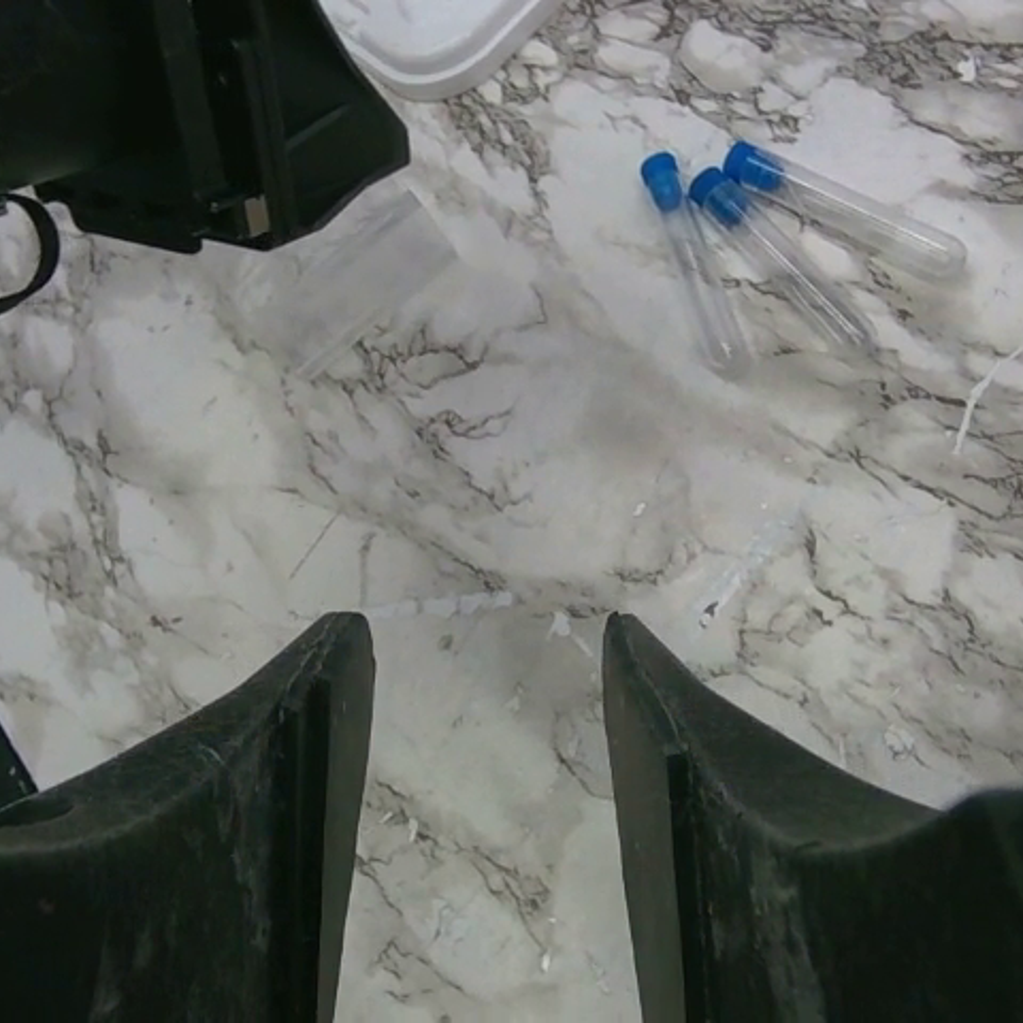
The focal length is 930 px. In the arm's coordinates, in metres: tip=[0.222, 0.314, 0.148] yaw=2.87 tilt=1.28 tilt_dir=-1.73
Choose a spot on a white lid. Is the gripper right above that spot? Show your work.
White lid: pixel (433, 43)
Where the gripper would land: (655, 749)
Error right in the picture ≈ -0.067 m
Error up in the picture ≈ 0.274 m
Picture right, in the arm's axes = (cos(yaw), sin(yaw)) = (cos(2.87), sin(2.87)) = (-0.963, 0.268)
Picture up, in the arm's axes = (-sin(yaw), cos(yaw)) = (-0.268, -0.963)
Move = error right · picture right + error up · picture up = -0.067 · (-0.963, 0.268) + 0.274 · (-0.268, -0.963) = (-0.009, -0.282) m
New position = tip + move = (0.222, 0.314) + (-0.009, -0.282) = (0.213, 0.032) m
Length of the move = √((-0.009)² + (-0.282)²) = 0.282 m
Lined up (within 0.02 m)? 0.282 ≥ 0.02, so no
